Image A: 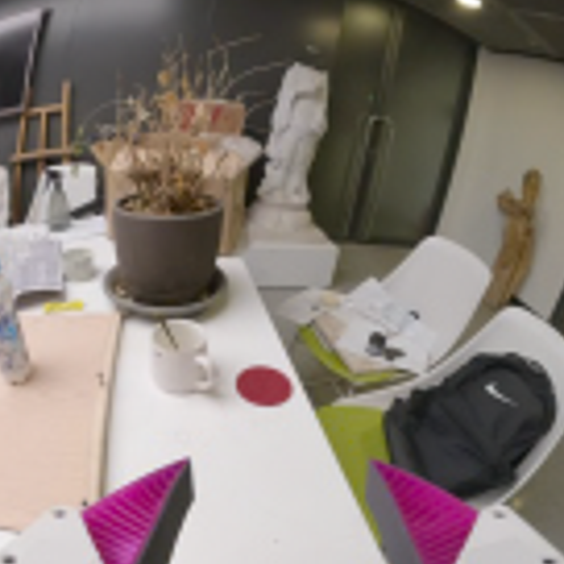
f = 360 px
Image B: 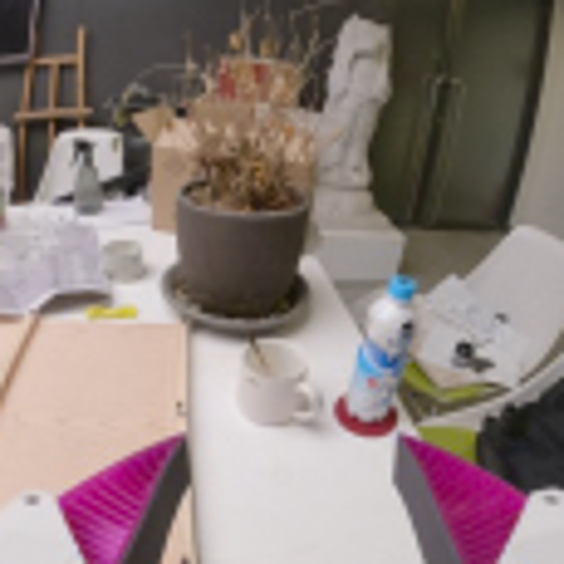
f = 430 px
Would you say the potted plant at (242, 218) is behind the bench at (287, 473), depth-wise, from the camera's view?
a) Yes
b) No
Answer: a)
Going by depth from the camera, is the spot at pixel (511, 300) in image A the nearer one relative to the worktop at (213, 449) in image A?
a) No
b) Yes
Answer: a)
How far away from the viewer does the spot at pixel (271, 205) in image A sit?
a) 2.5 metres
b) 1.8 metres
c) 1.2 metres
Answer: a)
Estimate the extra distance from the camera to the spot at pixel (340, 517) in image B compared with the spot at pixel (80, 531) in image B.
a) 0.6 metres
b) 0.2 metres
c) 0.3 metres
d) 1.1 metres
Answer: c)
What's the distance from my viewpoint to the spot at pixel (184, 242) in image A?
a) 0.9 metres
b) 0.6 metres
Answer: b)
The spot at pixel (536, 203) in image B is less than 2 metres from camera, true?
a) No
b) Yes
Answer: a)
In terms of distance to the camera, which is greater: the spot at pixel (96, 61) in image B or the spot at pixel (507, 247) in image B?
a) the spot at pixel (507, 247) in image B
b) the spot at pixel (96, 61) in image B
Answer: b)
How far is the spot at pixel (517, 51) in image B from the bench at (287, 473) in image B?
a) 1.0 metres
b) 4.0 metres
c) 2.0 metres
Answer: b)
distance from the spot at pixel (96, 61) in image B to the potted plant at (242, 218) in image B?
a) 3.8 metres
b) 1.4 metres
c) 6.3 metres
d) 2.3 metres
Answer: d)
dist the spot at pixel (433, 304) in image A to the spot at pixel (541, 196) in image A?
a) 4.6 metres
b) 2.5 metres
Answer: b)
